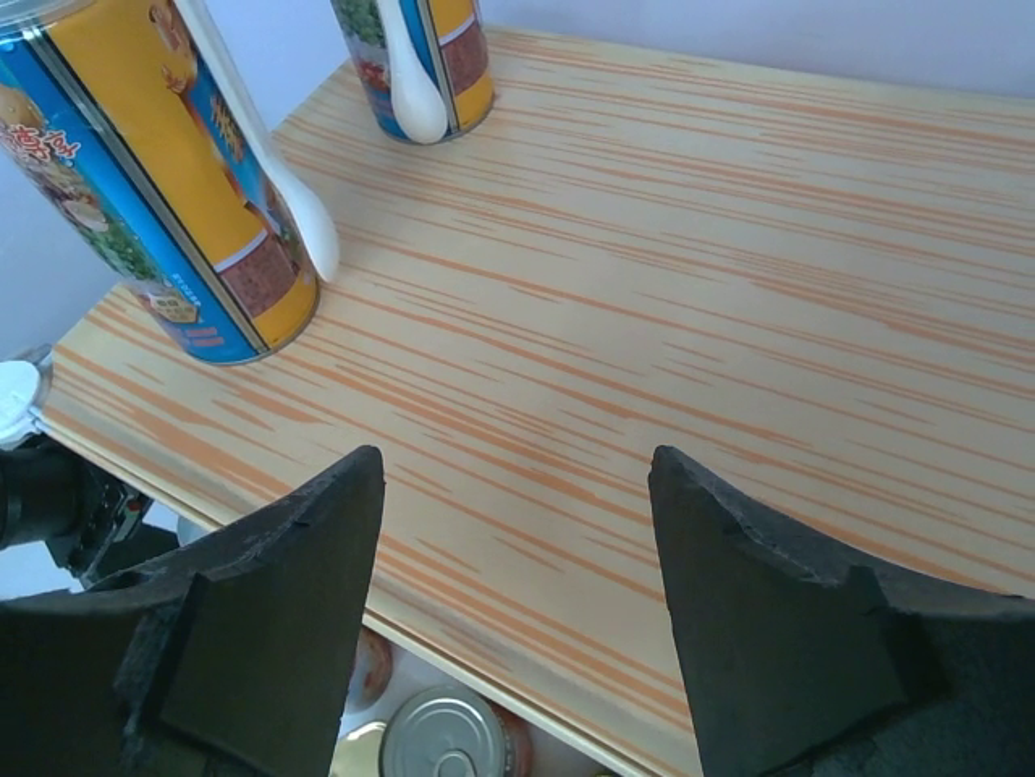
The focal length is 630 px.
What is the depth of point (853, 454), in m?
0.199
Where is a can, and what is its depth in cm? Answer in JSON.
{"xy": [120, 125], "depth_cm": 17.3}
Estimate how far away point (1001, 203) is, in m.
0.242
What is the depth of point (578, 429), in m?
0.219
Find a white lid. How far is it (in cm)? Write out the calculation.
Location: (20, 376)
Edge pixels: (21, 361), (21, 441)
Size in pixels = 441 - 361 = 80 px
Real size ≈ 3.4 cm
Distance from the camera = focal length * real size / size in pixels = 630 * 3.4 / 80 = 26.8 cm
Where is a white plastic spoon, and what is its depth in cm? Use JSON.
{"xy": [418, 106], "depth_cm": 28.7}
